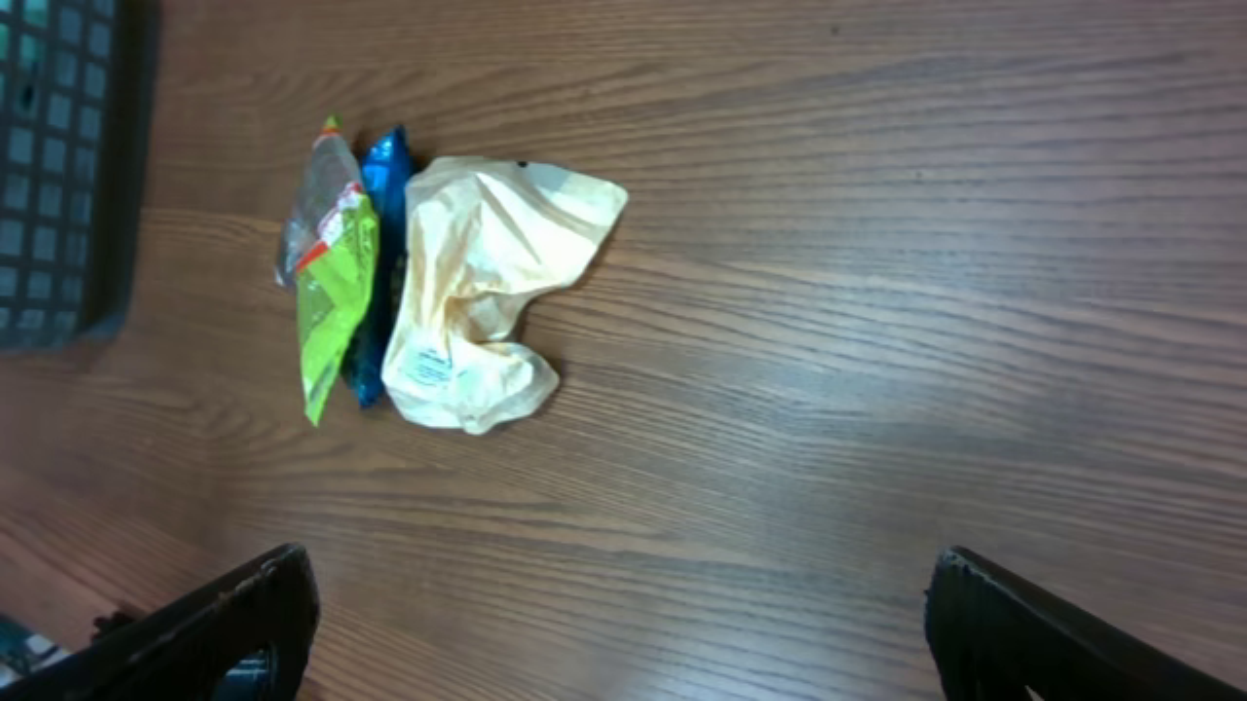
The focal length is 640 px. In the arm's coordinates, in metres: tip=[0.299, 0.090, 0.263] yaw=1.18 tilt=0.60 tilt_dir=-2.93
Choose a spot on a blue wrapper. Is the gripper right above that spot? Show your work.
Blue wrapper: pixel (386, 166)
Spot straight below the gripper: (800, 435)
Error right in the image ~ -0.260 m
Error up in the image ~ 0.171 m
Image right, in the arm's axes = (cos(yaw), sin(yaw)) = (cos(1.18), sin(1.18)) = (0.381, 0.925)
Image up, in the arm's axes = (-sin(yaw), cos(yaw)) = (-0.925, 0.381)
Move = error right * image right + error up * image up = -0.260 * (0.381, 0.925) + 0.171 * (-0.925, 0.381) = (-0.257, -0.175) m
Goal = tip + move = (0.299, 0.090) + (-0.257, -0.175) = (0.042, -0.085) m
Distance to move = sqrt((-0.257)**2 + (-0.175)**2) = 0.311 m
Lined up (within 0.02 m)? 0.311 >= 0.02, so no
